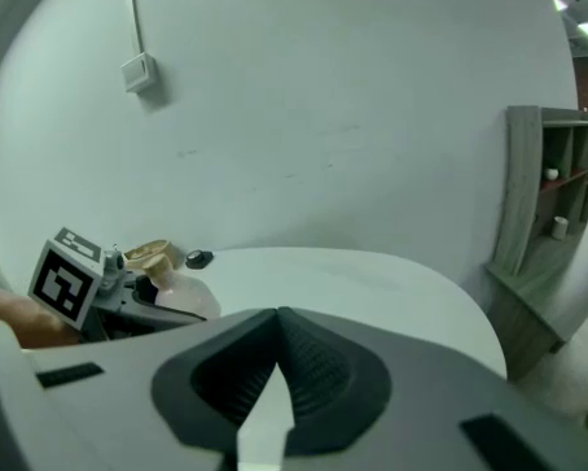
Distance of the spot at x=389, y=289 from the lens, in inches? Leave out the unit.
13.7
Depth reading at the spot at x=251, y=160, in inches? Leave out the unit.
19.2
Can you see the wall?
Yes.
